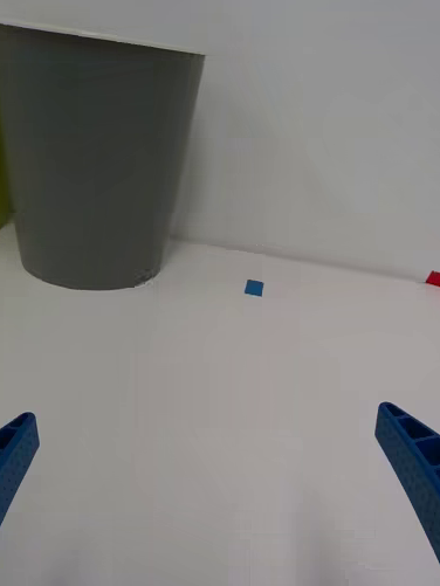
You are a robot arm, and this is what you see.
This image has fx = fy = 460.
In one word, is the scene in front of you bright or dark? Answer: Bright
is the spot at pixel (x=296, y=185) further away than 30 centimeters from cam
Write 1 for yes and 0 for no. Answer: 1
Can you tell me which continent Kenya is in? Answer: Kenya is in Africa.
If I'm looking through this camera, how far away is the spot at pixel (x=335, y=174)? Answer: Maybe 56.5 centimeters.
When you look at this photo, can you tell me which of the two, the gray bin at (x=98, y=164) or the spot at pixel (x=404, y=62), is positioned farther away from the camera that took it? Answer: The spot at pixel (x=404, y=62) is the more distant one.
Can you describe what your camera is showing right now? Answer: A gray bin stands on a white surface by a white wall, with a small blue square and a bit of red farther right, and two blue gripper fingers at the edges.
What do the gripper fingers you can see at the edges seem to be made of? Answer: Blue plastic
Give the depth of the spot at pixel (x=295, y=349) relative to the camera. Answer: It's about 42.3 centimeters away.
